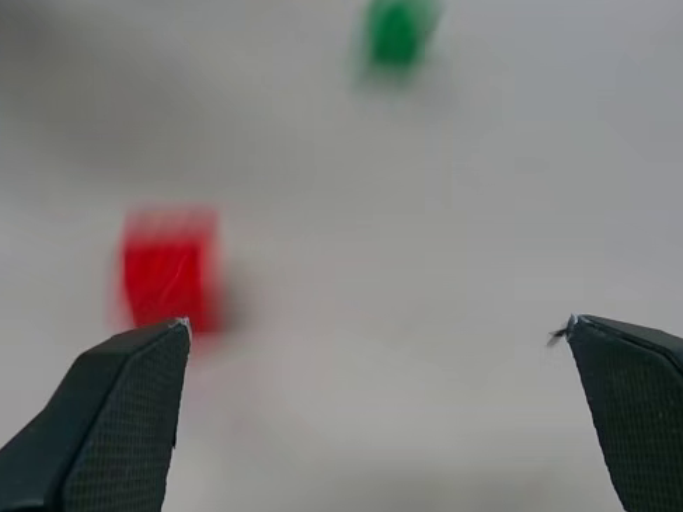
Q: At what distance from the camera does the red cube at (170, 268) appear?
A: That's 170 millimetres.
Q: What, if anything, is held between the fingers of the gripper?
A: The gripper is not holding anything between its fingers.
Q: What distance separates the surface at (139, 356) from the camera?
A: About 75 millimetres from the camera.
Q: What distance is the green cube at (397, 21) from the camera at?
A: About 292 millimetres.
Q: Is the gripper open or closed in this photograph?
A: The gripper is open, with its two fingers spread well apart.
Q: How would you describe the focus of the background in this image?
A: The background is noticeably blurred, while the gripper fingers appear considerably sharper.
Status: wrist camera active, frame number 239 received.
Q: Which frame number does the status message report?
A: Frame number 239
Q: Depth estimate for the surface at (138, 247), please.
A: 173 millimetres.
